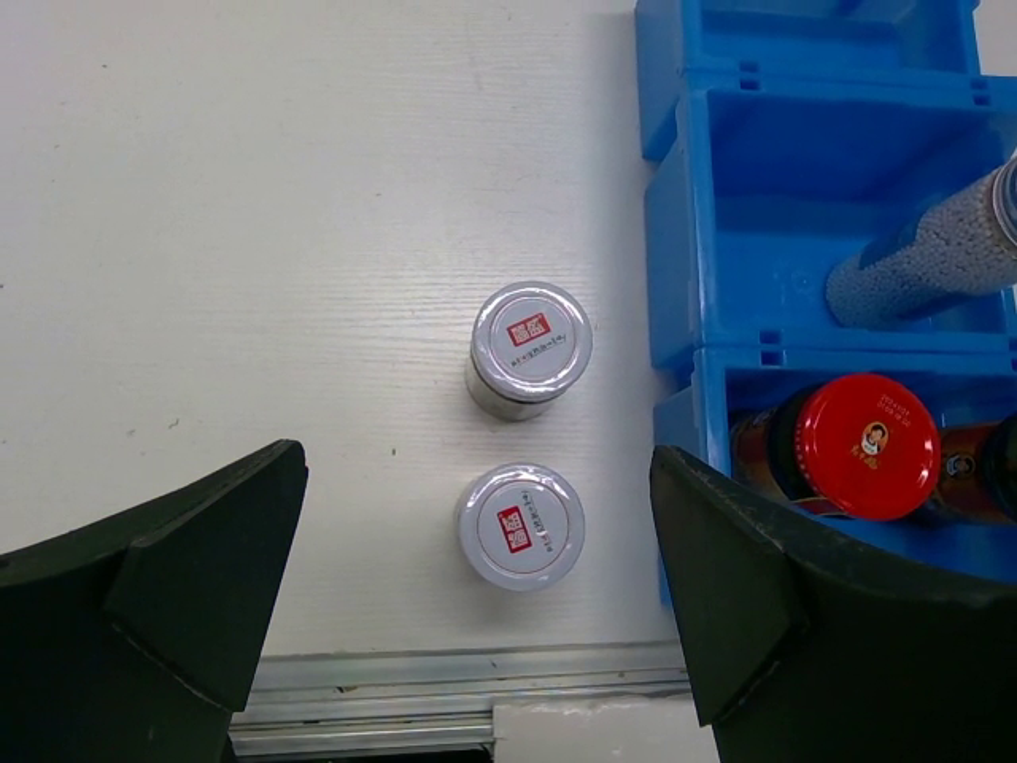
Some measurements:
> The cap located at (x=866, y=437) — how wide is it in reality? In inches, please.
My estimate is 2.6 in.
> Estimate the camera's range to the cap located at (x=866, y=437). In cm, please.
Close to 27.5 cm.
